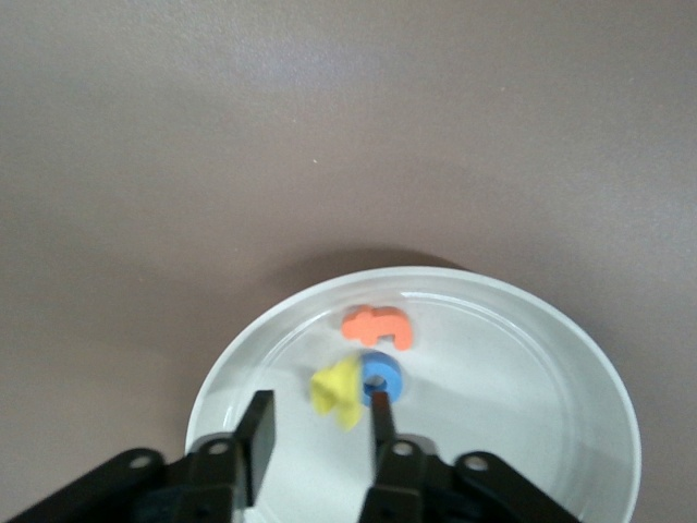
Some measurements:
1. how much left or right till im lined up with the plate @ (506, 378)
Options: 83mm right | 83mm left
83mm right
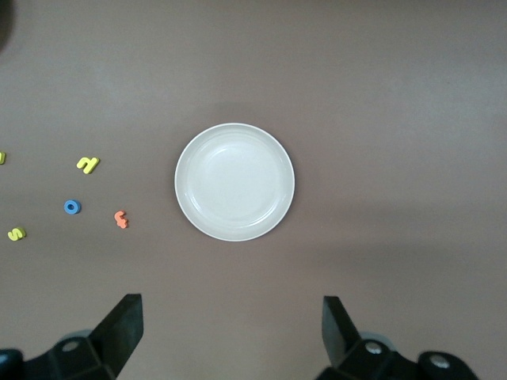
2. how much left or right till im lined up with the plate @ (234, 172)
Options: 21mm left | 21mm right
21mm left
